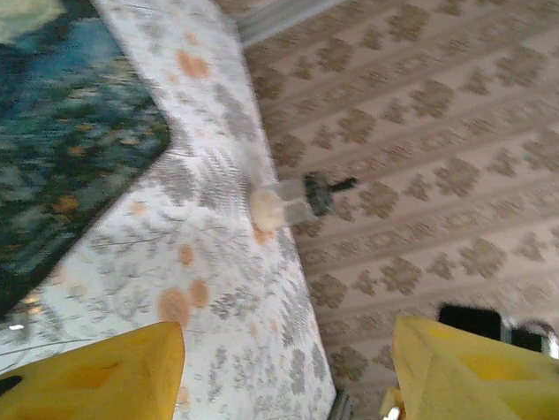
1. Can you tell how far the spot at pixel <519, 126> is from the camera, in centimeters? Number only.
54.2
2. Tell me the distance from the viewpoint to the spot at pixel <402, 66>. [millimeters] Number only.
601
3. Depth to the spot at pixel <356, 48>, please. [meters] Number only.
0.628
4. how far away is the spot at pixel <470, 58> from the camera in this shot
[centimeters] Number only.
56.4
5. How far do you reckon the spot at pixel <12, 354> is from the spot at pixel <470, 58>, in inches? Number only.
26.7
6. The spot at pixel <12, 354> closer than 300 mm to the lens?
yes
